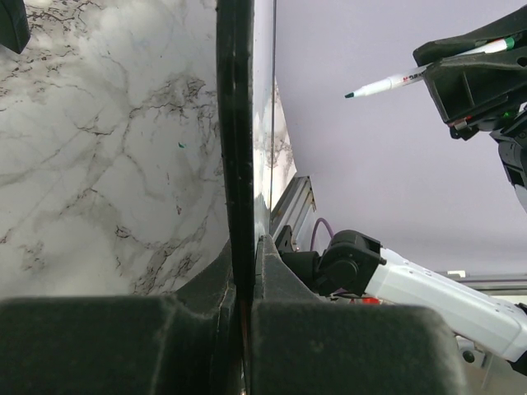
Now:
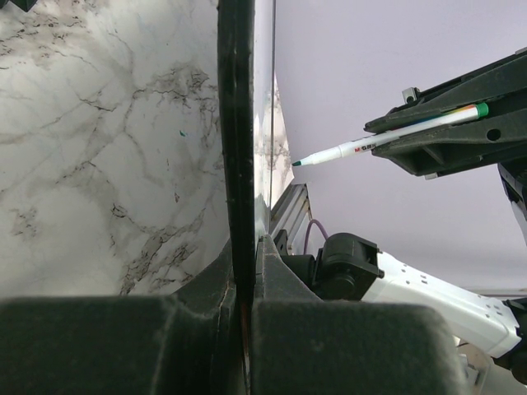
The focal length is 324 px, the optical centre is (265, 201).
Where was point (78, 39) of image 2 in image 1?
[72, 68]
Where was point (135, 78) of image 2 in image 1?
[131, 97]
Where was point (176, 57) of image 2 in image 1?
[171, 68]
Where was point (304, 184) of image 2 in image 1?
[307, 176]
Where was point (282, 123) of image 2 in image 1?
[282, 117]
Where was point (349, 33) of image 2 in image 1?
[347, 22]
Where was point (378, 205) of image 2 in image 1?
[382, 194]
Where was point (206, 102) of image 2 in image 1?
[203, 109]
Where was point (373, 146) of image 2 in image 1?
moved
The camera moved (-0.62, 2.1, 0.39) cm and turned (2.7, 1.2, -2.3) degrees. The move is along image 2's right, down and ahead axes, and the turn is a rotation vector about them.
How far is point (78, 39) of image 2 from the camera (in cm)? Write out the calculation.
Match in image 1: (72, 68)
Lens distortion: small
With the camera's turn undone = (72, 68) rotated by (-2.7, -1.2, 2.3) degrees = (72, 76)
Shift in y = 76 - 39 = 37 px
Pixels from centre = 76 - 201 = -125 px
Depth = (focal length * move down - pixels from centre * move ahead) / shift = (324 * 2.1 - (-125) * 0.39) / 37 = (680.4 - (-48.75)) / 37 = 729.15 / 37 = 19.7 cm
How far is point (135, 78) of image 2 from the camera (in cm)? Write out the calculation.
Match in image 1: (131, 97)
Lens distortion: small
With the camera's turn undone = (131, 97) rotated by (-2.7, -1.2, 2.3) degrees = (129, 107)
Shift in y = 107 - 78 = 29 px
Pixels from centre = 107 - 201 = -94 px
Depth = (focal length * move down - pixels from centre * move ahead) / shift = (324 * 2.1 - (-94) * 0.39) / 29 = (680.4 - (-36.66)) / 29 = 717.06 / 29 = 24.7 cm
